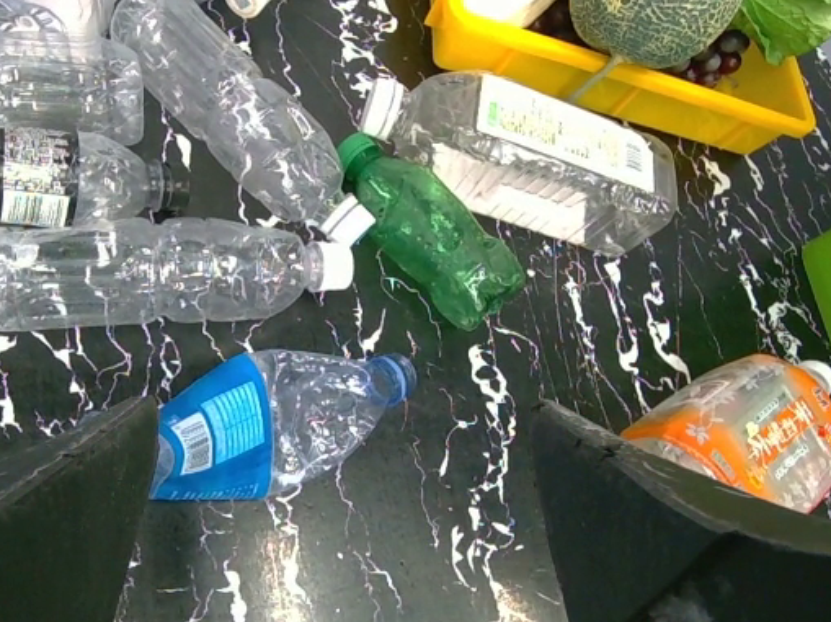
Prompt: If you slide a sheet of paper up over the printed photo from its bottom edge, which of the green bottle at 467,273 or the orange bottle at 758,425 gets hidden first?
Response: the orange bottle

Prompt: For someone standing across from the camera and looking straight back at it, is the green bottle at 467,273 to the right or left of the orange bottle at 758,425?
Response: right

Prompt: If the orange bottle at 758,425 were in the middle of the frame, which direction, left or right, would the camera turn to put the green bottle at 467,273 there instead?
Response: left

